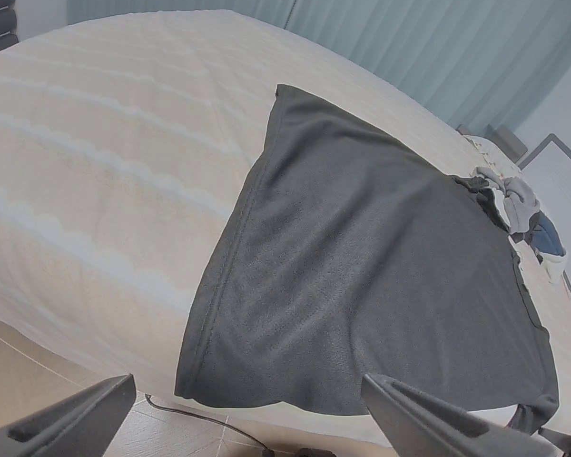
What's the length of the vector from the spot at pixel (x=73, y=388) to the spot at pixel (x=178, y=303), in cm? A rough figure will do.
47 centimeters
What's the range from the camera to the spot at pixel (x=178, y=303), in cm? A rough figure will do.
13 centimeters
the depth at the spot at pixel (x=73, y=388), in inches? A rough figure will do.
12 inches
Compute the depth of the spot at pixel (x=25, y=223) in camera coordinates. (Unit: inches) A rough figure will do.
4 inches
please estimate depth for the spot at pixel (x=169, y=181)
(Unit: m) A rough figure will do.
0.18 meters
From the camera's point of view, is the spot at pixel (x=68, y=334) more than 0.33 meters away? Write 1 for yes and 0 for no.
0
